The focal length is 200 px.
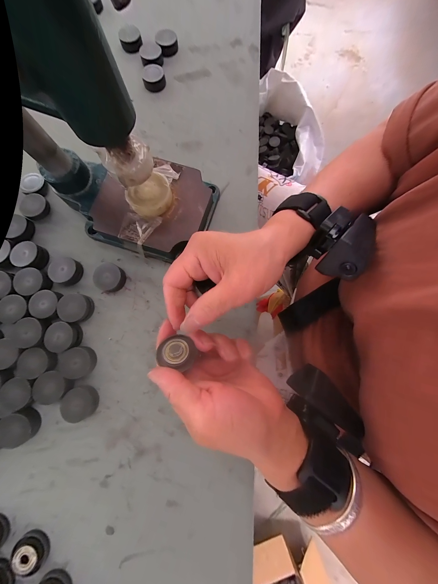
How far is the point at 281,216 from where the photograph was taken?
171 millimetres

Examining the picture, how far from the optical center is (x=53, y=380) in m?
0.212

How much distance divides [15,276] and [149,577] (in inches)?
13.57

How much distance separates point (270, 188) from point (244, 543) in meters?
0.444

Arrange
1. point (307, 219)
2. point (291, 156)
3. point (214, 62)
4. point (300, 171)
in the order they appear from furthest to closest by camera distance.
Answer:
point (291, 156) > point (300, 171) > point (214, 62) > point (307, 219)

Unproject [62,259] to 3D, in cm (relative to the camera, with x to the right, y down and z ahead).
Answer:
(-18.7, -3.8, 23.4)

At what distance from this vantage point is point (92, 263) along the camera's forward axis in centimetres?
24.8

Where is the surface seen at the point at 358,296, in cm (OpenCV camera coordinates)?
(11.9, 0.4, 16.8)

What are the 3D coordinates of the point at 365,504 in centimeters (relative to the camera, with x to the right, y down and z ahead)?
(10.3, 14.9, 13.8)

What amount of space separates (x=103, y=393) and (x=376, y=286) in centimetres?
28.9

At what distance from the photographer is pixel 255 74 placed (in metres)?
0.300

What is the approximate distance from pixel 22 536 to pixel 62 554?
0.143 feet

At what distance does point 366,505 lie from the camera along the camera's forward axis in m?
0.137

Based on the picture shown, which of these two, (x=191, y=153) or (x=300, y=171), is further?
(x=300, y=171)

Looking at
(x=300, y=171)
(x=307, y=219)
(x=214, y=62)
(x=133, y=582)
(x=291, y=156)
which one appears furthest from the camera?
(x=291, y=156)

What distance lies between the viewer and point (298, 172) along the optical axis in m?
0.516

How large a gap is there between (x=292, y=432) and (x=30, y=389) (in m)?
0.265

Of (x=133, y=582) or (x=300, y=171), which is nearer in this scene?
(x=133, y=582)

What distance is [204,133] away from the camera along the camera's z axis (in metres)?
0.281

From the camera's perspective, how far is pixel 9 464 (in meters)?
0.210

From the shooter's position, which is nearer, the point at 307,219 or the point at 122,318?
the point at 307,219

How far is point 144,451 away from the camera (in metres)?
0.213

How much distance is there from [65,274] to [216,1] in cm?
48.8
